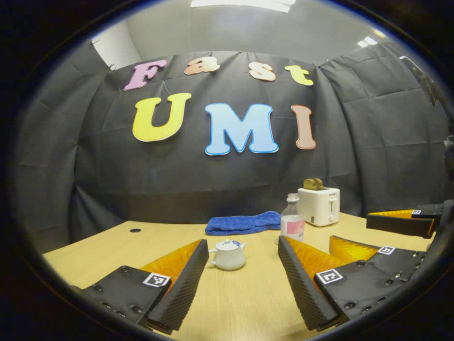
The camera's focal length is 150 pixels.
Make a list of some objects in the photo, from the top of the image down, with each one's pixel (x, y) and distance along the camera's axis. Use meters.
blue letter M: [224, 119], 0.770 m
yellow letter U: [143, 130], 0.677 m
brown letter I: [305, 140], 0.813 m
white toaster: [320, 208], 0.533 m
blue towel: [269, 220], 0.651 m
clear plastic bottle: [292, 223], 0.333 m
white teapot: [229, 255], 0.317 m

